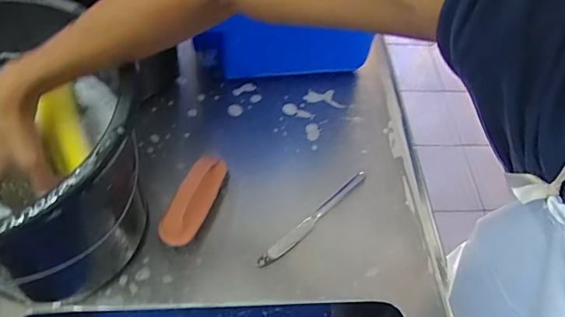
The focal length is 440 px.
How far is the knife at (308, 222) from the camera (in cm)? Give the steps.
Opposite edges: (258, 267), (366, 175)
True span across the view ≈ 21.3 cm
Apparent span = √((366 − 258)² + (267 − 175)²) = 142 px
Distance from the camera = focal length × true span ÷ apparent span = 440 × 21.3 ÷ 142 = 66.0 cm
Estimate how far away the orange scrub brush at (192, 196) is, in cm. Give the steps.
Opposite edges: (217, 157), (168, 245)
True span across the view ≈ 14.5 cm
Apparent span = √((217 − 168)² + (245 − 157)²) = 101 px
Distance from the camera = focal length × true span ÷ apparent span = 440 × 14.5 ÷ 101 = 63.2 cm
